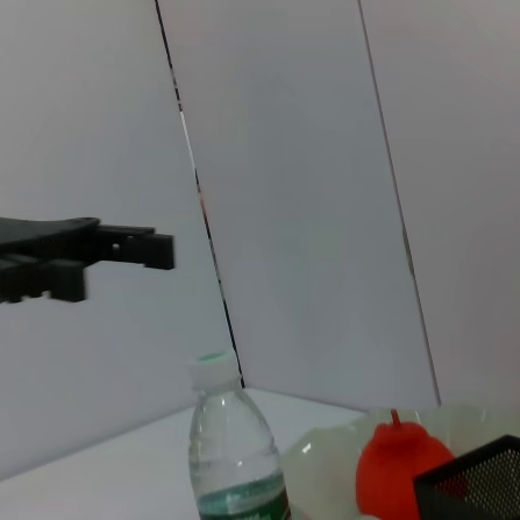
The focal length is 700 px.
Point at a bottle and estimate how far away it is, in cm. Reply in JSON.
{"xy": [233, 448], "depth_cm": 44.8}
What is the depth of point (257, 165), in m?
0.885
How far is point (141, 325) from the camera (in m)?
0.977
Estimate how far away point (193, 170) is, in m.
1.020
